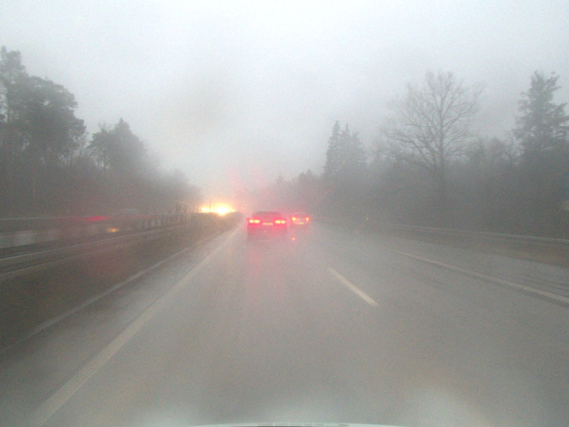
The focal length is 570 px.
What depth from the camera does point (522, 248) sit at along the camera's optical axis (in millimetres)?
19419

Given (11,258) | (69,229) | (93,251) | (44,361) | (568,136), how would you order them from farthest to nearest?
(568,136), (93,251), (69,229), (11,258), (44,361)

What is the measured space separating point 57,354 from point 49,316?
1417mm

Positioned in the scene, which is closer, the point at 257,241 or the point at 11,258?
the point at 11,258

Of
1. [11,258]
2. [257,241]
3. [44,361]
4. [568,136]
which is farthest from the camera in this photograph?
[257,241]

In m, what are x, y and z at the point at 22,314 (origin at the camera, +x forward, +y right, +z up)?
(6.37, -2.93, -1.07)

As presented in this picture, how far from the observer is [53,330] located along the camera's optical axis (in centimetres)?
707

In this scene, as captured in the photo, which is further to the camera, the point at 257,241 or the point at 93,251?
the point at 257,241

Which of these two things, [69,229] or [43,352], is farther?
[69,229]

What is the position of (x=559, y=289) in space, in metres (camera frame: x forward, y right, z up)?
(18.87, 8.95, -2.35)

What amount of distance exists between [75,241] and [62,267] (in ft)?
1.79

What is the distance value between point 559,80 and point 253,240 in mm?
13165

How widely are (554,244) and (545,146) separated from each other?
3088mm

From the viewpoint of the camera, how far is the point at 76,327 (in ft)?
24.5

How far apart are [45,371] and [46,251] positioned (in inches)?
208

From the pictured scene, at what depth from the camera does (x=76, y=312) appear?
8054 millimetres

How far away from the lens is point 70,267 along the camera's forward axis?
415 inches

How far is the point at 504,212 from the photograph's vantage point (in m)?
19.6

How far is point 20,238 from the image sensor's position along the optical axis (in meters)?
8.81

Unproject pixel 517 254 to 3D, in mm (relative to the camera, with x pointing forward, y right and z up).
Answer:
(19328, 7791, -1306)

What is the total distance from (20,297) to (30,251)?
9.69ft

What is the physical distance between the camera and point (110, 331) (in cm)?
724

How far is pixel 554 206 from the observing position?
19087mm
